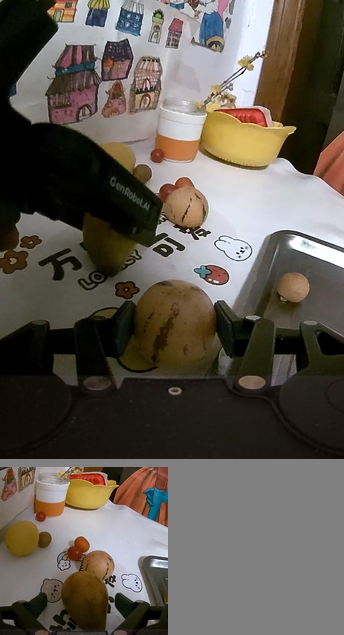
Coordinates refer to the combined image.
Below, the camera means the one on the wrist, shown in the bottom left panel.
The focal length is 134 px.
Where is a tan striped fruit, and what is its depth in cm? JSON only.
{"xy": [99, 564], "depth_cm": 18.7}
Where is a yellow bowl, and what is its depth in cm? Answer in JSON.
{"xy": [89, 493], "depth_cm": 33.8}
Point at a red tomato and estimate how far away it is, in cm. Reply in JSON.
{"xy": [40, 516], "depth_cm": 29.8}
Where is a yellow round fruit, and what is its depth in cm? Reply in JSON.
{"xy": [22, 538], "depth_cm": 18.7}
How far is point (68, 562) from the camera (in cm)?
22.5
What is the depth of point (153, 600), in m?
0.19
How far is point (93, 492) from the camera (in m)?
0.34
